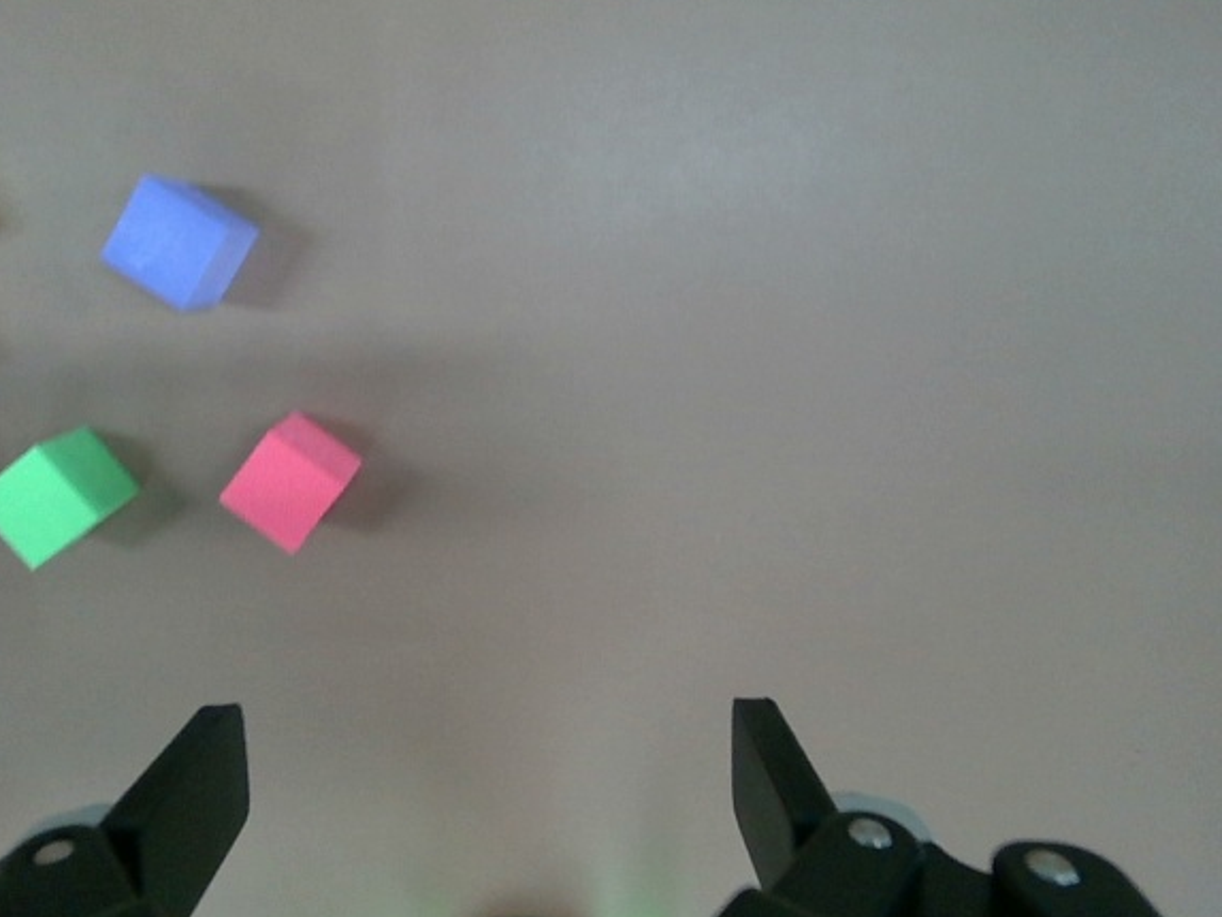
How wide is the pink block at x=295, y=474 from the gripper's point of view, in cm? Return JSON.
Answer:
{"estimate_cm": 6.0}
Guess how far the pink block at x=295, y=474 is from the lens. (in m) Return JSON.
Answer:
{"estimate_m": 0.533}
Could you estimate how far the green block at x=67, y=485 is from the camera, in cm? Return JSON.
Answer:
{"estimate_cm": 53.3}
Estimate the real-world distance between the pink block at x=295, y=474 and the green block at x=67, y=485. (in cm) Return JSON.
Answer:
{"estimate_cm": 15.0}
